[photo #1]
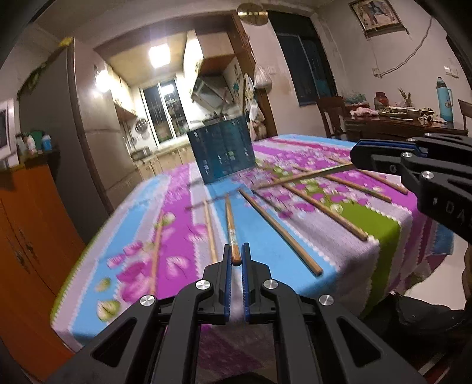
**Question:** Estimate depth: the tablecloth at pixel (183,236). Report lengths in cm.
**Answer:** The camera is 25.3 centimetres from the tablecloth at pixel (183,236).

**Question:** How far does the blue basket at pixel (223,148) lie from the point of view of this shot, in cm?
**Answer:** Close to 41.8 centimetres.

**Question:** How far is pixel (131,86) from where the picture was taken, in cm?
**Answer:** Maybe 261.9 centimetres.

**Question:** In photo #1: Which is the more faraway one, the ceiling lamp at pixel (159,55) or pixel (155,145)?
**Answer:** Pixel (155,145) is deeper.

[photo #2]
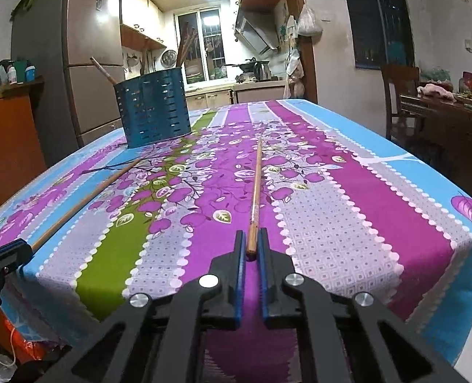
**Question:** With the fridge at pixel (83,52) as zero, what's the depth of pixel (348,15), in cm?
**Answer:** 36.4 centimetres.

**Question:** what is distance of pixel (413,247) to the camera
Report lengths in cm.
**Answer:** The camera is 10.0 centimetres from pixel (413,247).

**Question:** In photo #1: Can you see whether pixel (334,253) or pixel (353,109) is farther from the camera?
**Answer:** Pixel (353,109) is further away.

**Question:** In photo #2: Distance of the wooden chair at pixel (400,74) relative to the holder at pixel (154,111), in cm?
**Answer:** Close to 193.9 centimetres.

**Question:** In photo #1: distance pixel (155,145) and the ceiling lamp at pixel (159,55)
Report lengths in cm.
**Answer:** approx 179.1 centimetres

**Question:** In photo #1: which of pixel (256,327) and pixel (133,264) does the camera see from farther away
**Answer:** Pixel (133,264), I'd say.

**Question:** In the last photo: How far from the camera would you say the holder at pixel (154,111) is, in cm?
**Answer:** It's 39.8 centimetres away.

